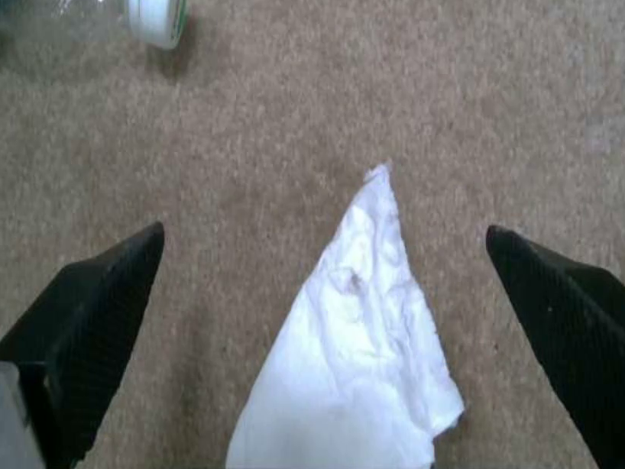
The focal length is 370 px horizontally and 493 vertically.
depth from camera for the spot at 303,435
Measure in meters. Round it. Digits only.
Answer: 0.14
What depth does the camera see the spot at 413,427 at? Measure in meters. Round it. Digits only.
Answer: 0.13
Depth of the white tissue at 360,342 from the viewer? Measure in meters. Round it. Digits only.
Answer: 0.14
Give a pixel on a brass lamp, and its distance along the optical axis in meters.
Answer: Brass lamp not visible
